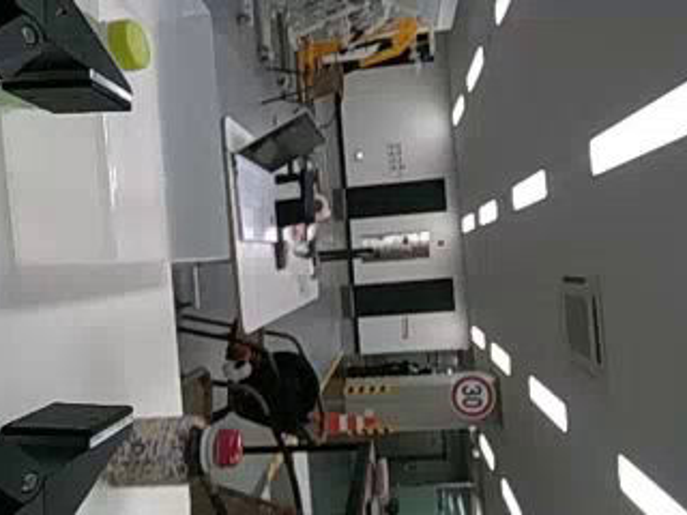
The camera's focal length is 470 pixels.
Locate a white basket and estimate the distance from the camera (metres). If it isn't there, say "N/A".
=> N/A
Which is closer: the spot at <153, 329>, the spot at <542, 365>? Tell me briefly.
=> Looks like the spot at <153, 329>.
Point to a bottle, then give the depth in metres. If it isn't there, say "N/A".
=> <155, 449>, 0.44 meters
